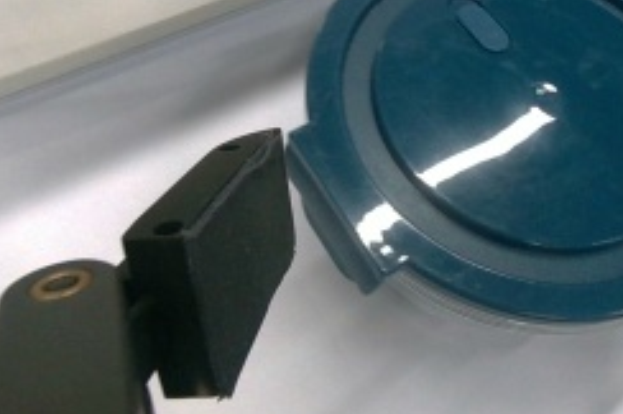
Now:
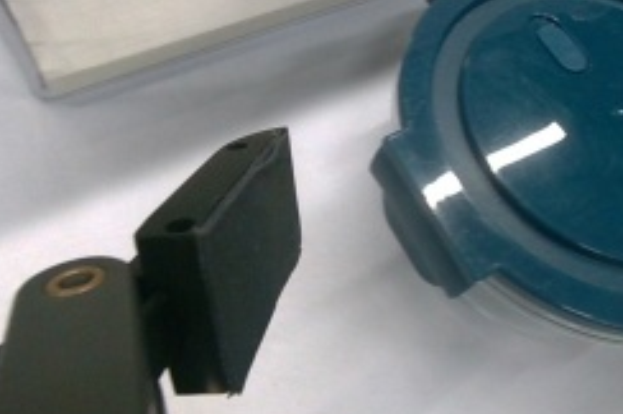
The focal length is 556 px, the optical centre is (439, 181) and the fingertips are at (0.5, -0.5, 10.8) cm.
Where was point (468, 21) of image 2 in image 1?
[384, 6]
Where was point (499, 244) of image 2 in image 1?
[409, 236]
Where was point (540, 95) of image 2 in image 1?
[457, 79]
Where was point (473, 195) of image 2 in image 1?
[384, 187]
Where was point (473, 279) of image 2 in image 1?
[382, 274]
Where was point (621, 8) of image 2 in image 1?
out of view
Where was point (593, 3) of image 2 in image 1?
out of view
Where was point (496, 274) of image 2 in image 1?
[406, 269]
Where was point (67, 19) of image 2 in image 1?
out of view
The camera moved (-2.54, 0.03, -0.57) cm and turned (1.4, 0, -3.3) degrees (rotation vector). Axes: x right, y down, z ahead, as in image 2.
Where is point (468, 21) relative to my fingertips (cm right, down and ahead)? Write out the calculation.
In image 1: (384, 6)
Lens distortion: small
Without the rotation = (384, 6) rotated by (-1.4, 0, 3.3) degrees = (394, 18)
Shift in x = 394 - 468 = -74 px
Pixels from centre = 394 - 439 = -45 px
Depth = (focal length · move right - pixels from centre · move ahead) / shift = (556 · (-2.54) - (-45) · (-0.57)) / (-74) = (-1412.24 - 25.65) / (-74) = -1437.89 / (-74) = 19.4 cm
Right of the camera = (x - centre x) · depth / focal length = (468 - 439) · 19.4 / 556 = 1.0 cm
Down from the camera = (y - centre y) · depth / focal length = (21 - 181) · 19.4 / 556 = -5.6 cm
Offset = (right, down, depth) - fingertips = (1.0, -5.6, 19.4) - (0.5, -0.5, 10.8) = (0.5, -5.1, 8.6) cm
Is that point where the fingertips would close? no
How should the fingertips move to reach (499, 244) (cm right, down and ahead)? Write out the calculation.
In image 1: (409, 236)
Lens distortion: small
Without the rotation = (409, 236) rotated by (-1.4, 0, 3.3) degrees = (405, 248)
Shift in x = 405 - 499 = -94 px
Pixels from centre = 405 - 439 = -34 px
Depth = (focal length · move right - pixels from centre · move ahead) / shift = (556 · (-2.54) - (-34) · (-0.57)) / (-94) = (-1412.24 - 19.38) / (-94) = -1431.62 / (-94) = 15.2 cm
Right of the camera = (x - centre x) · depth / focal length = (499 - 439) · 15.2 / 556 = 1.6 cm
Down from the camera = (y - centre y) · depth / focal length = (244 - 181) · 15.2 / 556 = 1.7 cm
Offset = (right, down, depth) - fingertips = (1.6, 1.7, 15.2) - (0.5, -0.5, 10.8) = (1.1, 2.2, 4.4) cm
Is that point where the fingertips would close? no
